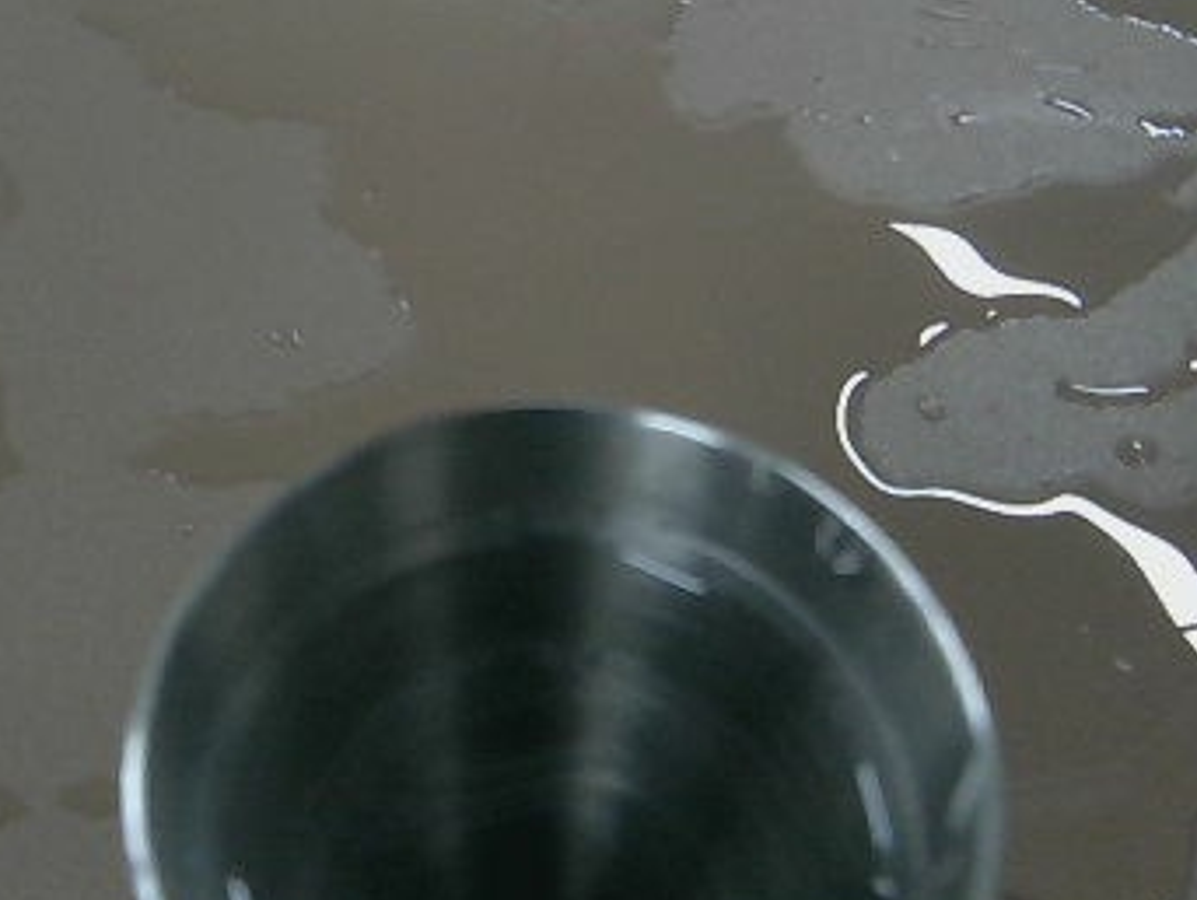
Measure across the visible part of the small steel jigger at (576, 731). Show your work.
Real size ≈ 4.8 cm
Endpoints: (127, 731), (995, 731)
Apparent size = 995 - 127 = 868 px
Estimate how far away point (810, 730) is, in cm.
10.2
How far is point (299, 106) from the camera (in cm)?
30.5
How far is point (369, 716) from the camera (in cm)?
11.1
